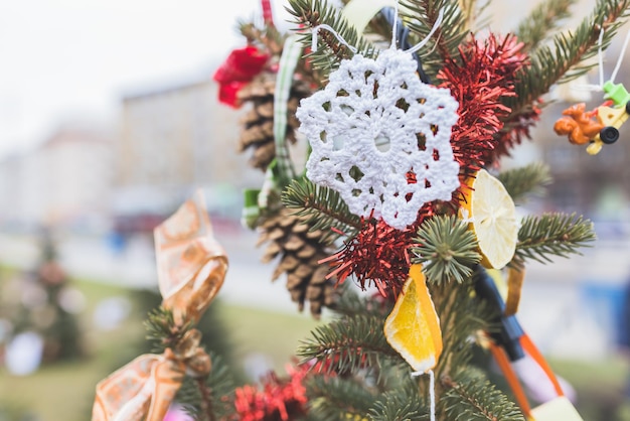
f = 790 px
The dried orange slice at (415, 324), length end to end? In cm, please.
5.7

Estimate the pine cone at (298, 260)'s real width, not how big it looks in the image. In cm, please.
4.0

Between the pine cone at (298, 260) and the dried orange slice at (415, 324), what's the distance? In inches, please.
4.7

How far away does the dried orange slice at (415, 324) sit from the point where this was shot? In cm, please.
42.0

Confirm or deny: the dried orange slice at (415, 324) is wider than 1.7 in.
No

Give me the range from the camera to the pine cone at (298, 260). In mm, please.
515

